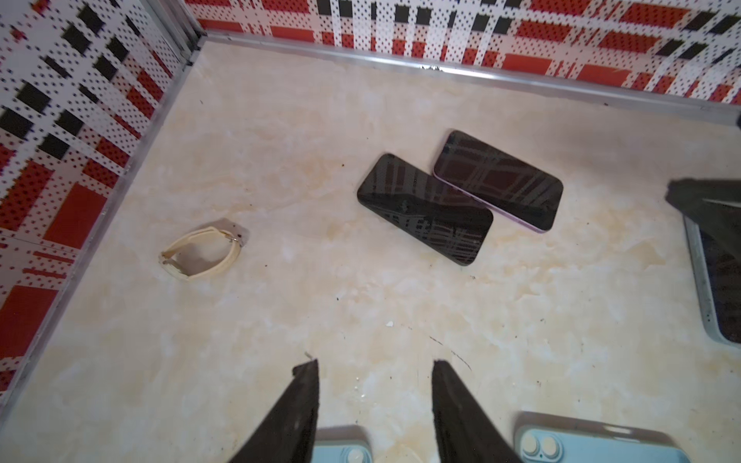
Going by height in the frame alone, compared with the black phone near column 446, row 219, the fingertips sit lower.
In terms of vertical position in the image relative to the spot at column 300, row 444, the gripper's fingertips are further up.
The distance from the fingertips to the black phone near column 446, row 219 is 22.1 centimetres.
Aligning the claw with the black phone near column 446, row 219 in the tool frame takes 8.2 centimetres right and 3.4 centimetres down.
